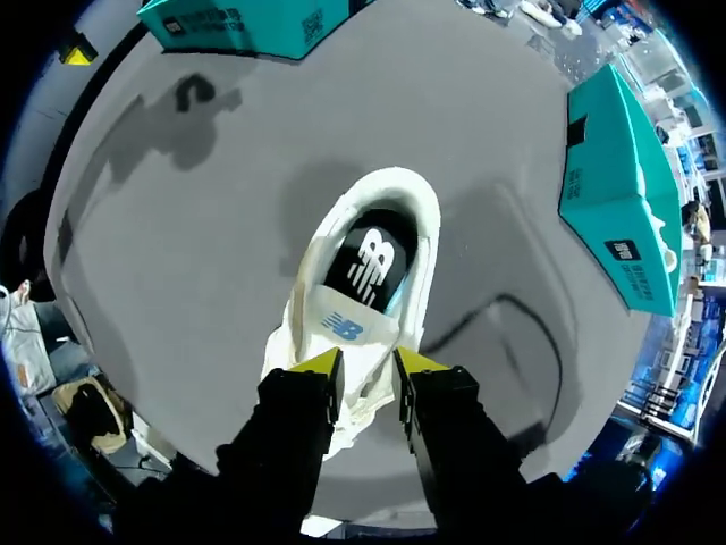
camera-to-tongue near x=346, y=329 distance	5.3 in.
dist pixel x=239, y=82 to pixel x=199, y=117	2.8 in.
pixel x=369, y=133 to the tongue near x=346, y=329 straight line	7.9 in.
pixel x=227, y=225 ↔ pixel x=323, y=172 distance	4.6 in.
